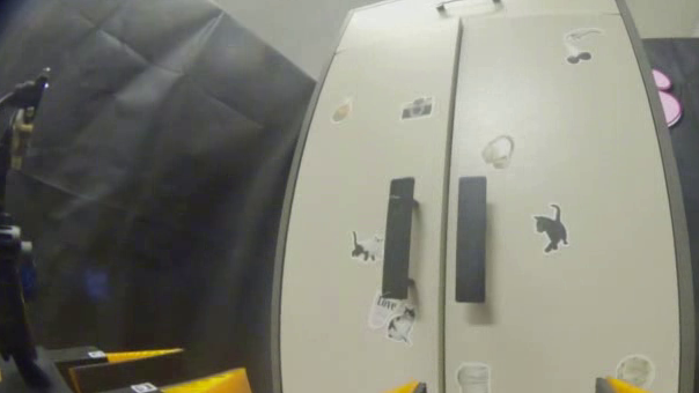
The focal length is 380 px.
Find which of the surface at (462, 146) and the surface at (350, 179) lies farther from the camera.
the surface at (350, 179)
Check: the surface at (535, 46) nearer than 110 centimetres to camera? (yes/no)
yes
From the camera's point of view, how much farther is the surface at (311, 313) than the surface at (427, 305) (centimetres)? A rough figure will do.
around 9 centimetres
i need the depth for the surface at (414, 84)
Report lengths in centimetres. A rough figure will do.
around 54 centimetres
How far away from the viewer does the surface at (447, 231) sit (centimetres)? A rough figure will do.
around 42 centimetres
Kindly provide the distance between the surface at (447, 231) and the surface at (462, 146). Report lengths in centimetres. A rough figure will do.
around 13 centimetres
